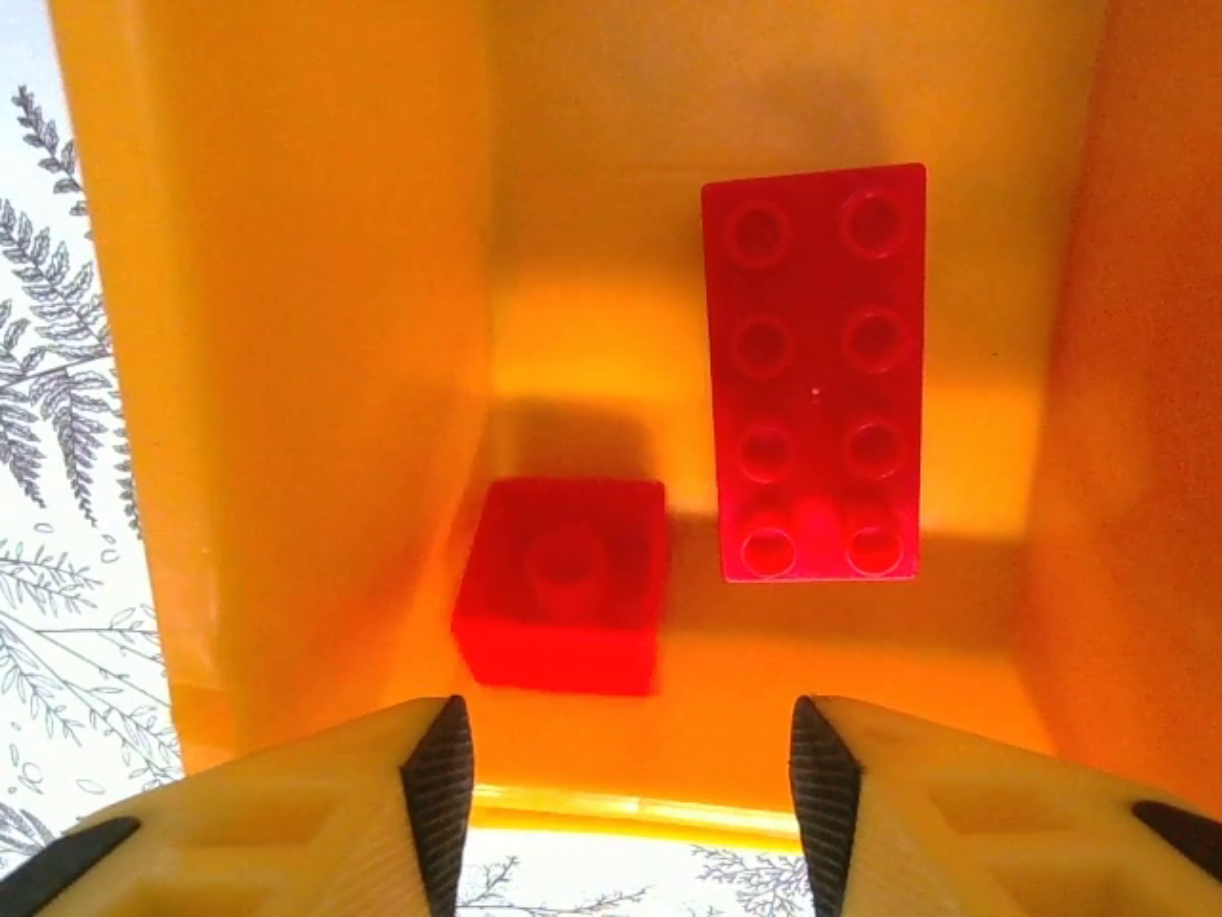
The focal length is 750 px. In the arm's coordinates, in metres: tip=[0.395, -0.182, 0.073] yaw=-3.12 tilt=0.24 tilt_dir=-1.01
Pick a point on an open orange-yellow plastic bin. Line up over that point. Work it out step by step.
Open orange-yellow plastic bin: pixel (287, 344)
Spot straight below the gripper: (650, 636)
Error right in the picture ~ -0.035 m
Error up in the picture ~ 0.050 m
Picture right, in the arm's axes = (cos(yaw), sin(yaw)) = (cos(-3.12), sin(-3.12)) = (-1.000, -0.022)
Picture up, in the arm's axes = (-sin(yaw), cos(yaw)) = (0.022, -1.000)
Move = error right * picture right + error up * picture up = -0.035 * (-1.000, -0.022) + 0.050 * (0.022, -1.000) = (0.036, -0.049) m
New position = tip + move = (0.395, -0.182) + (0.036, -0.049) = (0.431, -0.231) m
Length of the move = sqrt(0.036**2 + (-0.049)**2) = 0.061 m
Lined up to begin with (within 0.02 m)? 0.061 >= 0.02, so no
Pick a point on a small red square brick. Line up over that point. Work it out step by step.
Small red square brick: pixel (564, 608)
Spot straight below the gripper: (650, 636)
Error right in the picture ~ -0.014 m
Error up in the picture ~ 0.004 m
Picture right, in the arm's axes = (cos(yaw), sin(yaw)) = (cos(-3.12), sin(-3.12)) = (-1.000, -0.022)
Picture up, in the arm's axes = (-sin(yaw), cos(yaw)) = (0.022, -1.000)
Move = error right * picture right + error up * picture up = -0.014 * (-1.000, -0.022) + 0.004 * (0.022, -1.000) = (0.014, -0.004) m
New position = tip + move = (0.395, -0.182) + (0.014, -0.004) = (0.409, -0.186) m
Length of the move = sqrt(0.014**2 + (-0.004)**2) = 0.015 m
Lined up to begin with (within 0.02 m)? 0.015 < 0.02, so yes
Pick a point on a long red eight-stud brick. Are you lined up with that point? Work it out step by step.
Long red eight-stud brick: pixel (818, 373)
Spot straight below the gripper: (650, 636)
Error right in the picture ~ 0.025 m
Error up in the picture ~ 0.041 m
Picture right, in the arm's axes = (cos(yaw), sin(yaw)) = (cos(-3.12), sin(-3.12)) = (-1.000, -0.022)
Picture up, in the arm's axes = (-sin(yaw), cos(yaw)) = (0.022, -1.000)
Move = error right * picture right + error up * picture up = 0.025 * (-1.000, -0.022) + 0.041 * (0.022, -1.000) = (-0.024, -0.042) m
New position = tip + move = (0.395, -0.182) + (-0.024, -0.042) = (0.371, -0.224) m
Length of the move = sqrt((-0.024)**2 + (-0.042)**2) = 0.048 m
Lined up (within 0.02 m)? 0.048 >= 0.02, so no
